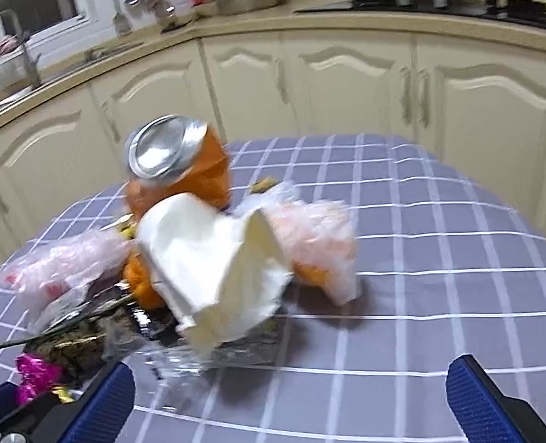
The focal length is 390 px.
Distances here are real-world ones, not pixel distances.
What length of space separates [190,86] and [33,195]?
2.174ft

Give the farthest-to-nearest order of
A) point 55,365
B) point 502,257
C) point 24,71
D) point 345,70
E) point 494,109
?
point 24,71
point 345,70
point 494,109
point 502,257
point 55,365

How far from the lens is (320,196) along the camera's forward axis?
13.18 inches

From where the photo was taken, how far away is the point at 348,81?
0.955 meters

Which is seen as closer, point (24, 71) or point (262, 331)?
point (262, 331)

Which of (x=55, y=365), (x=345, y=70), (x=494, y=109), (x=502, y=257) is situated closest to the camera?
(x=55, y=365)

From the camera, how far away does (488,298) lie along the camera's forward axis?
208 millimetres

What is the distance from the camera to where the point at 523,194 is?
0.749 m

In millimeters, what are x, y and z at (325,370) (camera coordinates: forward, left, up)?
(197, -28, -80)

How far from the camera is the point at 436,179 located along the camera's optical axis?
1.054ft

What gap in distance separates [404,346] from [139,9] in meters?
1.935

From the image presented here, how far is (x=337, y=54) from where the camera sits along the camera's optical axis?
3.056 ft

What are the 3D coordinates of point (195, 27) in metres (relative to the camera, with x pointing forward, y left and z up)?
(1.276, 0.287, 0.714)

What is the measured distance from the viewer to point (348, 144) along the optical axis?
1.350 ft

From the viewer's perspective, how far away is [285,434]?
169 millimetres

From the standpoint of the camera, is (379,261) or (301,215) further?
(379,261)

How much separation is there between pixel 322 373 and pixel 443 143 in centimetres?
80.4

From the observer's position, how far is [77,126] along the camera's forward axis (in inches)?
42.62

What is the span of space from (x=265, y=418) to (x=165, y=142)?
0.178 meters

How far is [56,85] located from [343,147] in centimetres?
99.4

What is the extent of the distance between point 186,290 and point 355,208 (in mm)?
178

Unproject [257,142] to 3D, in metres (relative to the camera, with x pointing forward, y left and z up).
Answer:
(0.460, 0.019, 0.096)

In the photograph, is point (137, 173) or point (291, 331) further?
point (137, 173)
